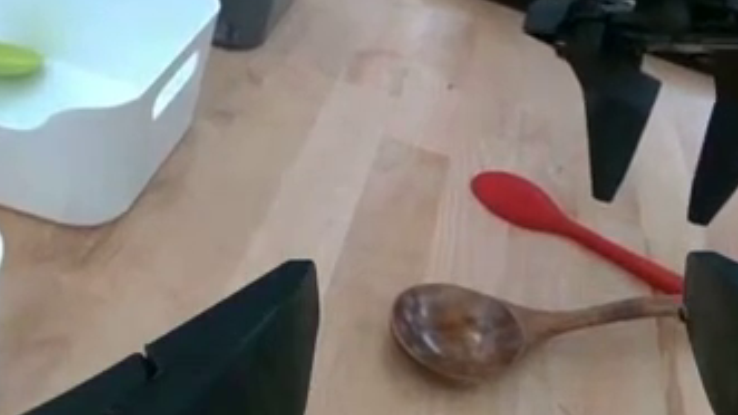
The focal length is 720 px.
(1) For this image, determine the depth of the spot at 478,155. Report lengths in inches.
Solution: 19.5 in
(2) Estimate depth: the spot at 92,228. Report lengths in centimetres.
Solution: 37.3 cm
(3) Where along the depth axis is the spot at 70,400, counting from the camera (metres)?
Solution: 0.069 m
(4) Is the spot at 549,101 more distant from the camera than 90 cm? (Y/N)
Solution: N
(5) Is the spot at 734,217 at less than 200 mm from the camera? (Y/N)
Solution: N
